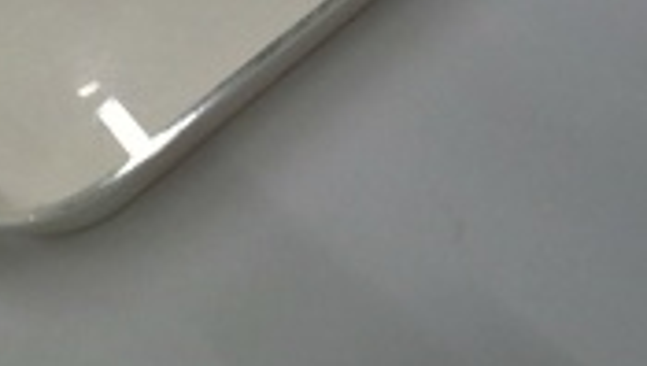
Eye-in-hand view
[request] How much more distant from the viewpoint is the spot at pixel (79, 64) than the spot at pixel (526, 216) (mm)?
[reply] 25
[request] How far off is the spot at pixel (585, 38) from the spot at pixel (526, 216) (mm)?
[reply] 45
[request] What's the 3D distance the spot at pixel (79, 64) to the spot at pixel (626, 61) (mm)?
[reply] 117
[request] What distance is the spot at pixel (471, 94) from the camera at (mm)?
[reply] 167
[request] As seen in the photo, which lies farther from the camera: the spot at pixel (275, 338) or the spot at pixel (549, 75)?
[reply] spot at pixel (549, 75)
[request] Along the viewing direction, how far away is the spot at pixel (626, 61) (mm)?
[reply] 168
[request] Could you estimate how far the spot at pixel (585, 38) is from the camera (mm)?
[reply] 172
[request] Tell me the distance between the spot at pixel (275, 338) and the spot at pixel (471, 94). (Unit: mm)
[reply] 64
